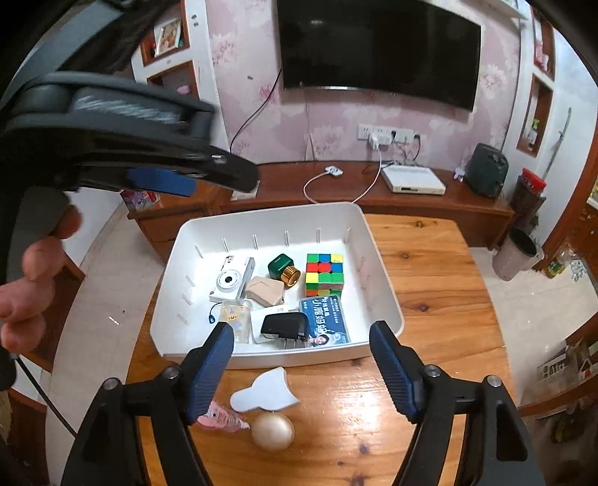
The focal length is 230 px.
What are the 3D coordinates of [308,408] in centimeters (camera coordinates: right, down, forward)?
(0.8, 18.6, 25.6)

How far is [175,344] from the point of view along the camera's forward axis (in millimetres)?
286

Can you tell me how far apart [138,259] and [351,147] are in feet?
5.27

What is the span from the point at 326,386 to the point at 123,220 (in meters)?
2.35

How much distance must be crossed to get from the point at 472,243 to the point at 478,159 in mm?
547

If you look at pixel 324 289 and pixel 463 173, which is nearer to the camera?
pixel 324 289

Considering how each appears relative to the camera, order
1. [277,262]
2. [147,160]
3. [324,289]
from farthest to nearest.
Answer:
[277,262], [324,289], [147,160]

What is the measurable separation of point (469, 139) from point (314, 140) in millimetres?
1015

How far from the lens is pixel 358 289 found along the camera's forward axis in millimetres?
368

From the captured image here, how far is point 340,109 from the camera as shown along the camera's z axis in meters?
1.01

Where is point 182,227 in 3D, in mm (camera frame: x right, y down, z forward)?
(-208, -63, 357)

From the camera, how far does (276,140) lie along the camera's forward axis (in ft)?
3.83

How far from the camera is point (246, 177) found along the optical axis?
111mm

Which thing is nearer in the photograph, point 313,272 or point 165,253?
point 313,272

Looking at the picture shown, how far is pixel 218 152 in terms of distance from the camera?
0.294 feet

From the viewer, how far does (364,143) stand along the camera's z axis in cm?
116.4

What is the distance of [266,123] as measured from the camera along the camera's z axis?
1085 mm

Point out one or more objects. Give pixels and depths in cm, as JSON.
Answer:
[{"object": "blue card", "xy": [325, 322], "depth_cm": 29.8}, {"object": "white scraper", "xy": [264, 390], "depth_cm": 25.6}, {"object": "colour cube", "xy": [324, 273], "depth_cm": 32.4}, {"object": "gold ball", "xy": [272, 430], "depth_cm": 22.4}, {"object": "wooden TV cabinet", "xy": [373, 194], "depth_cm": 103.1}, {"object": "gold cap", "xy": [291, 276], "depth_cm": 35.9}]
